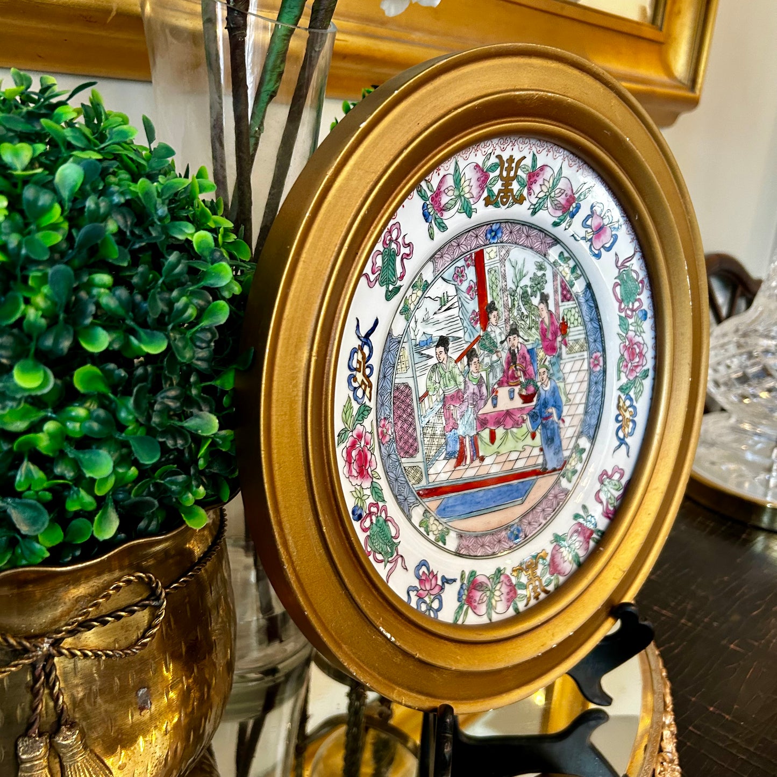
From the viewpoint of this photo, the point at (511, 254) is 600 millimetres away.
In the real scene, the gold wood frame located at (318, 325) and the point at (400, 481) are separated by 109 millimetres, point to point.
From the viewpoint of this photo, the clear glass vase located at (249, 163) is 568 millimetres away.
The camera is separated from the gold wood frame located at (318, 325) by 502 millimetres.
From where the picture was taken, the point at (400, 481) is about 565 millimetres away.
